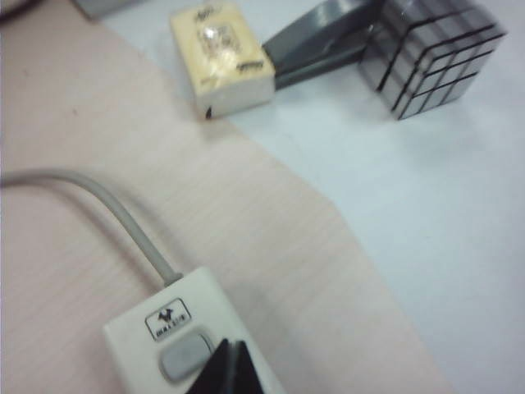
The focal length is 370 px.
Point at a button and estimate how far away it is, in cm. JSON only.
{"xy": [190, 352], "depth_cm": 15.8}
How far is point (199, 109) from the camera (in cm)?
24.3
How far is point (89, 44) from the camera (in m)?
0.275
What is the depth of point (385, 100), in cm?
27.2
